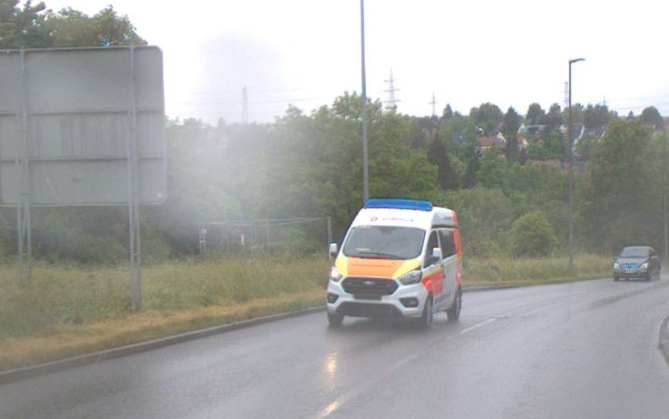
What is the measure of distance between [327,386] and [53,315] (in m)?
5.55

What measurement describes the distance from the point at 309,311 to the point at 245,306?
88.8 inches

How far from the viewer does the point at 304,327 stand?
2493cm

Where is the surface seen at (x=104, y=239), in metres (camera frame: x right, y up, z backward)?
(-7.66, -0.98, -46.57)

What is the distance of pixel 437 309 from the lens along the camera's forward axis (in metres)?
26.5

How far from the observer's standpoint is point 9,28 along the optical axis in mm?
44340

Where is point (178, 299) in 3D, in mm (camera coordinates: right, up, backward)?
(-2841, -1582, -25267)

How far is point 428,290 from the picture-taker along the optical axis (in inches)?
1027

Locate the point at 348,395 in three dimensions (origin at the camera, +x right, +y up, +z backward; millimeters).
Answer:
(146, -1884, -14394)

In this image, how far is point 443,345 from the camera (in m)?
21.9

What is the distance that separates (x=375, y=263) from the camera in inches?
1034

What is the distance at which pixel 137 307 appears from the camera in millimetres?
23015

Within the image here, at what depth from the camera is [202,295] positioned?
26.8 m

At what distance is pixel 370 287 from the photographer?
1028 inches
